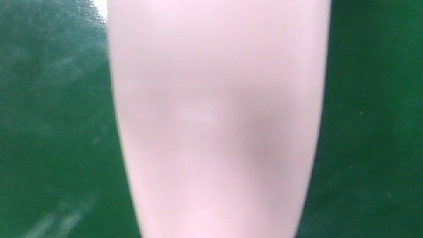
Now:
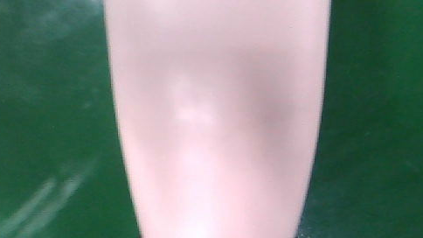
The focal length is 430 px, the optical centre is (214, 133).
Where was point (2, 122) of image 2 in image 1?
[17, 155]
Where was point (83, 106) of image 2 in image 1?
[92, 141]
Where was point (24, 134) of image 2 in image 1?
[36, 166]
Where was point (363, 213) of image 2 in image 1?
out of view
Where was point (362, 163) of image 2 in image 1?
[346, 194]
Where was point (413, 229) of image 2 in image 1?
out of view
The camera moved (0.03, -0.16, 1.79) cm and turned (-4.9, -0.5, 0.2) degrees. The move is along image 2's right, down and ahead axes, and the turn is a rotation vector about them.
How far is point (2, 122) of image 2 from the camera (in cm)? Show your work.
Same point in image 1: (17, 155)
Lens distortion: small
Corrected for the turn = (17, 155) rotated by (4.9, 0.5, -0.2) degrees = (22, 119)
Shift in x = 22 - 2 = 20 px
Pixels from centre = 22 - 214 = -192 px
Depth = (focal length * move right - pixels from centre * move ahead) / shift = (430 * 0.03 - (-192) * 1.79) / 20 = (12.9 - (-343.68)) / 20 = 356.58 / 20 = 17.8 cm
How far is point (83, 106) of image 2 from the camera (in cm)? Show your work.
Same point in image 1: (92, 141)
Lens distortion: small
Corrected for the turn = (92, 141) rotated by (4.9, 0.5, -0.2) degrees = (96, 105)
Shift in x = 96 - 83 = 13 px
Pixels from centre = 96 - 214 = -118 px
Depth = (focal length * move right - pixels from centre * move ahead) / shift = (430 * 0.03 - (-118) * 1.79) / 13 = (12.9 - (-211.22)) / 13 = 224.12 / 13 = 17.2 cm
